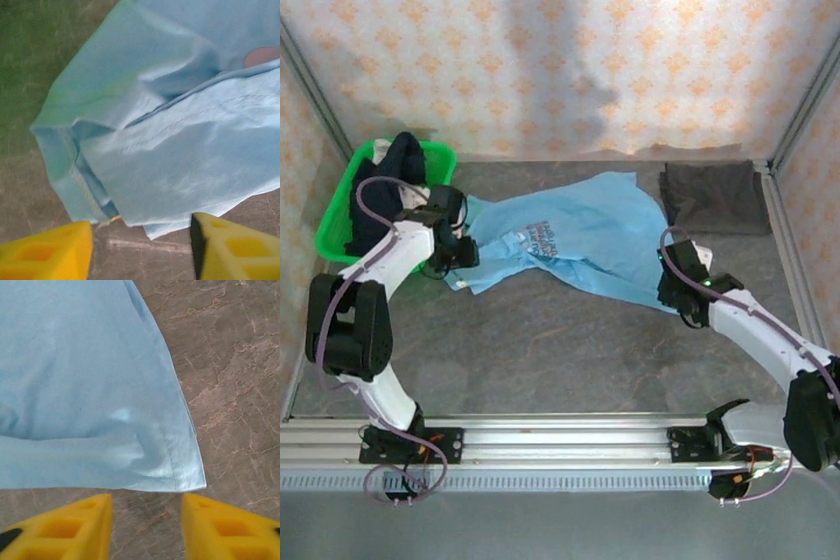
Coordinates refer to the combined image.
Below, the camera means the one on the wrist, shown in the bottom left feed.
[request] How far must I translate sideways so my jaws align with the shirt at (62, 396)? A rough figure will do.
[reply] Close to 7 cm to the left.
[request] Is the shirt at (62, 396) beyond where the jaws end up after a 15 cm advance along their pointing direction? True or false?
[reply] false
